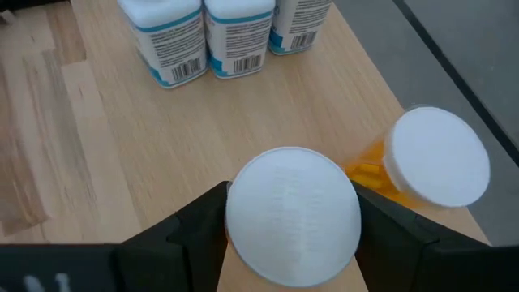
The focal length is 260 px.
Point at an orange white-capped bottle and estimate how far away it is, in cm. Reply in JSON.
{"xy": [293, 216], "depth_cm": 8.5}
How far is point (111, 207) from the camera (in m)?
0.28
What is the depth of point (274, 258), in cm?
8.1
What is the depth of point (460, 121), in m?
0.12
